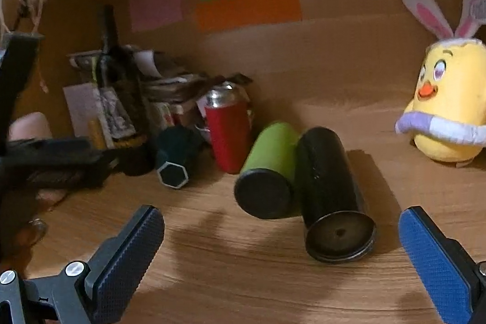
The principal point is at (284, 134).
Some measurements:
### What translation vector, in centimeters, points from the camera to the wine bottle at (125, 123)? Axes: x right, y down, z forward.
(-25.4, -1.3, 41.0)

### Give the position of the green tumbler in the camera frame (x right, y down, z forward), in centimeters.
(-1.7, 5.9, 29.6)

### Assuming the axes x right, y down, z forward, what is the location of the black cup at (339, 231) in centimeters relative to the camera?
(5.2, 8.7, 22.8)

